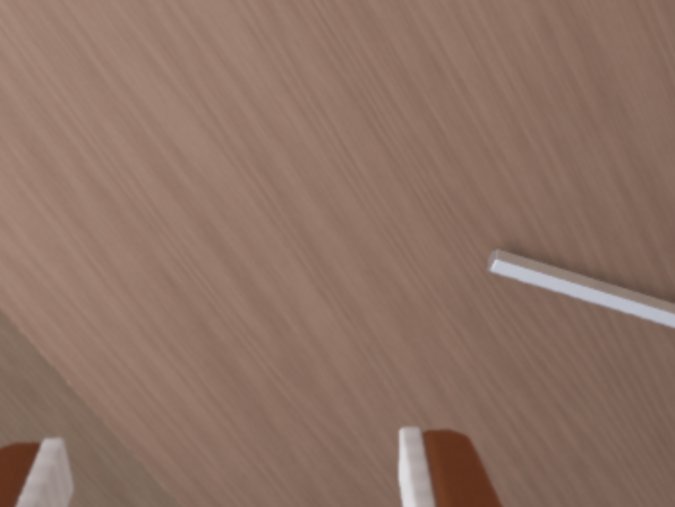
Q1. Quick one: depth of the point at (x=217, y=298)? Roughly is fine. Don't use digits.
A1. Twenty-four centimetres

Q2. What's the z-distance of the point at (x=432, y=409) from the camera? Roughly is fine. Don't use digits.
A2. Twenty-five centimetres

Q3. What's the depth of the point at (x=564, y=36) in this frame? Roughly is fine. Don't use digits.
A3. Twenty centimetres

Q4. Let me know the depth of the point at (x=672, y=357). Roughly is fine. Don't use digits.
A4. Twenty-four centimetres

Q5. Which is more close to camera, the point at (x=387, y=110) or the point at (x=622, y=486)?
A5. The point at (x=387, y=110)

